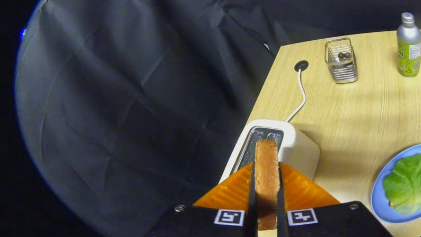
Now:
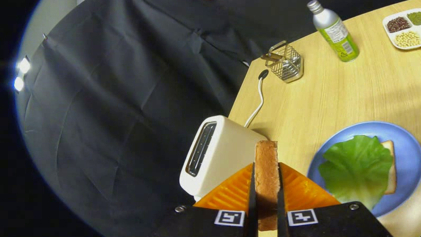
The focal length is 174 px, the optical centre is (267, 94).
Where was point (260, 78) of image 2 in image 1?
[298, 69]
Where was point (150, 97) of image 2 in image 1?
[154, 72]
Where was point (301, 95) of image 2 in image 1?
[357, 101]
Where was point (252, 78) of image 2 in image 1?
[283, 66]
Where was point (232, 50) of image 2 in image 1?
[255, 30]
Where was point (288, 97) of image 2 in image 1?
[340, 101]
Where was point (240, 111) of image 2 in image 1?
[272, 104]
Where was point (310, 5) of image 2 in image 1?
[406, 17]
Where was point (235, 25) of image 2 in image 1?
[267, 3]
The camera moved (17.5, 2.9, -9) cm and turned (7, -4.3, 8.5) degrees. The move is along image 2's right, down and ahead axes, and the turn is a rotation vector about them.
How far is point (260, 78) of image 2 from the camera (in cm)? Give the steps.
Match in image 1: (298, 69)
Lens distortion: small
Corrected for the turn = (298, 69) rotated by (-7, 4.3, -8.5) degrees = (309, 85)
Disparity in x = 309 - 260 = 49 px
Pixels from centre = 309 - 267 = 42 px
Depth = (focal length * move right - pixels from centre * move ahead) / disparity = (174 * 17.5 - 42 * (-9)) / 49 = (3045 - (-378)) / 49 = 3423 / 49 = 69.9 cm
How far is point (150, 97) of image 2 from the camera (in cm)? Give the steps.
Match in image 1: (154, 72)
Lens distortion: too large to triangulate
Depth by eye ~ 85.8 cm
